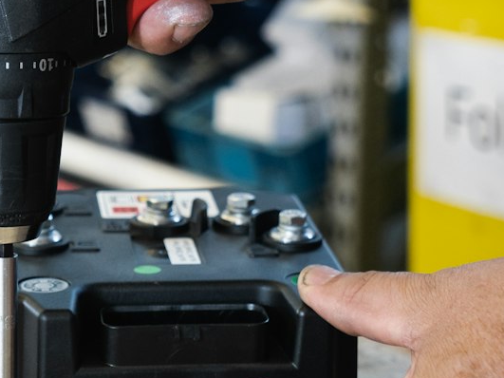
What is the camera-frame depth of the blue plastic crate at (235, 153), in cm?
198.8
